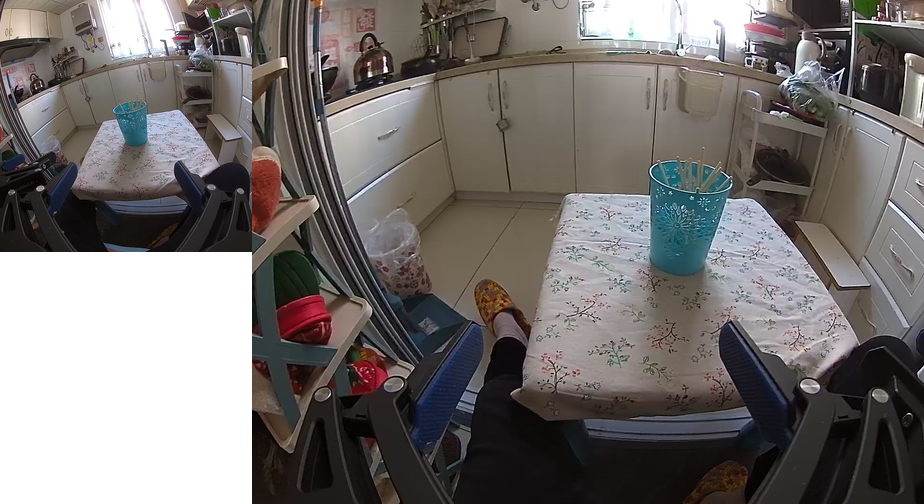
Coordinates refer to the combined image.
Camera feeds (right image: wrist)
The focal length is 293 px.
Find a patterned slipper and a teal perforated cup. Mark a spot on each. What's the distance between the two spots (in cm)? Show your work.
Patterned slipper: at (499, 303), depth ≈ 83.7 cm
Teal perforated cup: at (684, 227), depth ≈ 41.4 cm
Offset across the image ≈ 47.6 cm
Depth offset = 83.7 - 41.4 = 42.3 cm
Distance = sqrt(offset across the image^2 + depth offset^2) = sqrt(47.6^2 + 42.3^2) = 63.7 cm
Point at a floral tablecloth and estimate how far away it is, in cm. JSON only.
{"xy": [611, 312], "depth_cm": 40.5}
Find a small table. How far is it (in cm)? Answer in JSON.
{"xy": [697, 327], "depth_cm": 38.1}
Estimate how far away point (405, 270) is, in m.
0.855
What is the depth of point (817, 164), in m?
0.981
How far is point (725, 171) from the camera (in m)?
1.301
